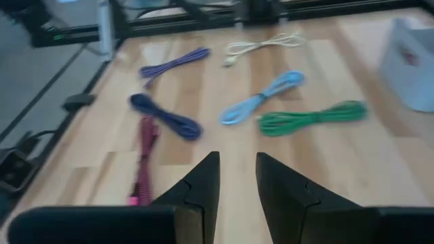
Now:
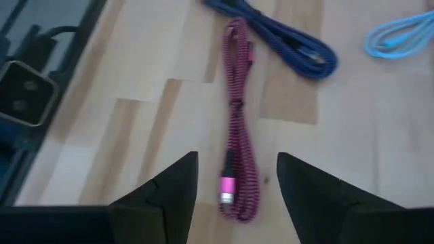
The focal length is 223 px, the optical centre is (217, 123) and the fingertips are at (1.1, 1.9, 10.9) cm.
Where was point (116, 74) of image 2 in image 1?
[76, 154]
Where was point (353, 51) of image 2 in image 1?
[213, 123]
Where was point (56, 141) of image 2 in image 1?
[28, 199]
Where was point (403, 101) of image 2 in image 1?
[237, 145]
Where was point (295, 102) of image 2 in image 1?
[180, 154]
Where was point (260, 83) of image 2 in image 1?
[162, 146]
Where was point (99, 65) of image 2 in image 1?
[66, 151]
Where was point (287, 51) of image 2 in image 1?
[176, 128]
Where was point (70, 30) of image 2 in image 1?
[50, 132]
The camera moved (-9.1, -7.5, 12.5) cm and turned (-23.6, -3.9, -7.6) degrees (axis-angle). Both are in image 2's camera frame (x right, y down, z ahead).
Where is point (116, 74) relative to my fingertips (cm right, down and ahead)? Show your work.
Same point in image 1: (76, 154)
Lens distortion: small
Without the rotation = (76, 154) rotated by (23.6, 3.9, 7.6) degrees = (94, 43)
Shift in y = 43 − 74 = -31 px
Pixels from centre = 43 − 123 = -80 px
Depth = (focal length × move down − pixels from centre × move ahead) ÷ shift = (223 × (-7.5) − (-80) × 12.5) ÷ (-31) = (-1672.5 − (-1000)) ÷ (-31) = -672.5 ÷ (-31) = 21.7 cm
Right of the camera = (x − centre x) × depth ÷ focal length = (116 − 217) × 21.7 ÷ 223 = -9.8 cm
Down from the camera = (y − centre y) × depth ÷ focal length = (74 − 123) × 21.7 ÷ 223 = -4.8 cm
From the fingertips = (right, down, depth) − fingertips = (-9.8, -4.8, 21.7) − (1.1, 1.9, 10.9) = (-10.9, -6.7, 10.8) cm
Between the fingers? no
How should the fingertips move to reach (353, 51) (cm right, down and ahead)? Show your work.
Same point in image 1: (213, 123)
Lens distortion: small
Without the rotation = (213, 123) rotated by (23.6, 3.9, 7.6) degrees = (235, 26)
Shift in x = 235 − 353 = -118 px
Pixels from centre = 235 − 217 = 18 px
Depth = (focal length × move right − pixels from centre × move ahead) ÷ shift = (223 × (-9.1) − 18 × 12.5) ÷ (-118) = (-2029.3 − 225) ÷ (-118) = -2254.3 ÷ (-118) = 19.1 cm
Right of the camera ≈ 11.8 cm
Down from the camera ≈ -6.2 cm
From the fingertips = (right, down, depth) − fingertips = (11.8, -6.2, 19.1) − (1.1, 1.9, 10.9) = (10.7, -8.1, 8.2) cm
Between the fingers? no
